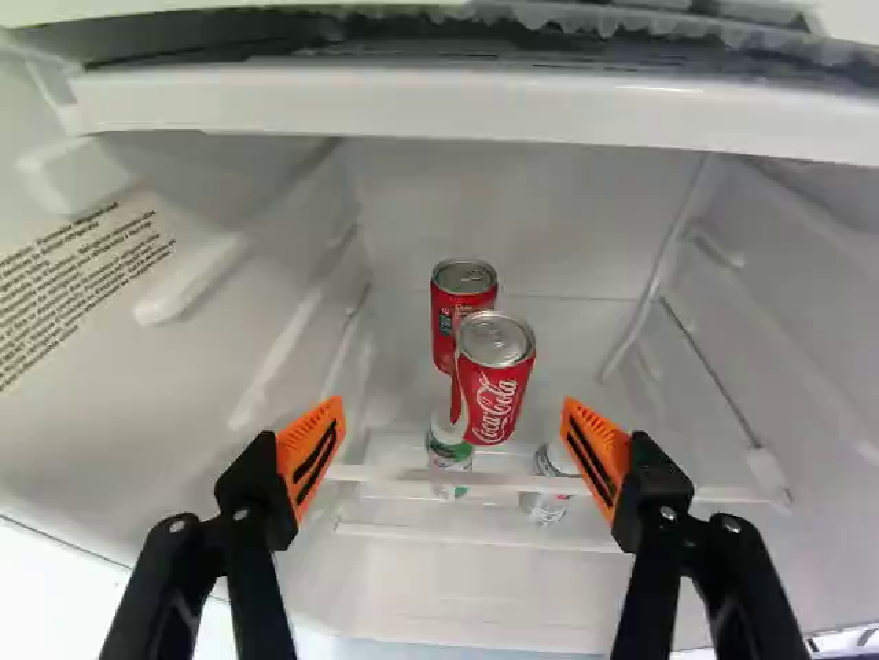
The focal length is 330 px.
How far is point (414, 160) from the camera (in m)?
0.348
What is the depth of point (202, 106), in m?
0.095
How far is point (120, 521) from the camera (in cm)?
13.3
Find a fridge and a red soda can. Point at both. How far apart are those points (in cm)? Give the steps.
Fridge: pixel (239, 186), depth ≈ 18.8 cm
Red soda can: pixel (496, 347), depth ≈ 21.6 cm
Difference in the image plane ≈ 18.0 cm
Depth difference = 21.6 - 18.8 = 2.8 cm
Distance = √(difference in the image plane² + depth difference²) = √(18.0² + 2.8²) = 18.2 cm
